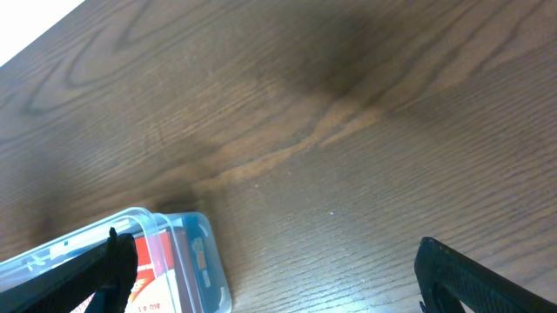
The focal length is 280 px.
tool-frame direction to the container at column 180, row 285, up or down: Down.
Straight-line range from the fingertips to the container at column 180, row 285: 19.0 centimetres.
